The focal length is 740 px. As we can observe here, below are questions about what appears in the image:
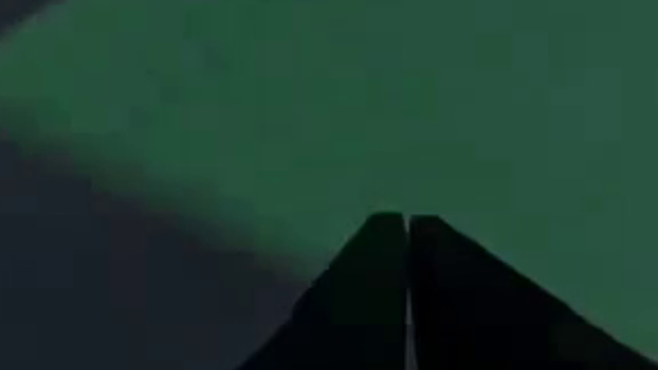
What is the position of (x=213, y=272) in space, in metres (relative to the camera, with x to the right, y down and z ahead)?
(-0.026, 0.019, 0.168)

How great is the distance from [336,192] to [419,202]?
0.020m

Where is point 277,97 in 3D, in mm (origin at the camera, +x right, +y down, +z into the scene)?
(-12, -20, 166)

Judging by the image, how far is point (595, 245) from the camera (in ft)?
0.605

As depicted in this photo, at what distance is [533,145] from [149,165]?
0.296ft

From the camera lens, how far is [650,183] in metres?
0.185

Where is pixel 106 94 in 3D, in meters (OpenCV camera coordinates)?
(-0.048, -0.020, 0.159)

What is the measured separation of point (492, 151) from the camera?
176 mm

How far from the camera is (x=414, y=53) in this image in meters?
0.170

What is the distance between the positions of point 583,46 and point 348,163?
0.065 metres

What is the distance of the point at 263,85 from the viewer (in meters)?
0.165

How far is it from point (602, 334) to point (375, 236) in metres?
0.033

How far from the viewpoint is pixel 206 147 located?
0.540 feet

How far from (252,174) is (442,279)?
89mm

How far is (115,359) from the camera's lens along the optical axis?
0.167 meters

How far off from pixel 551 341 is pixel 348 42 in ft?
0.361

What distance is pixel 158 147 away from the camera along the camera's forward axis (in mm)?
163

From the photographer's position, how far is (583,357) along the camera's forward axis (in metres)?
0.065
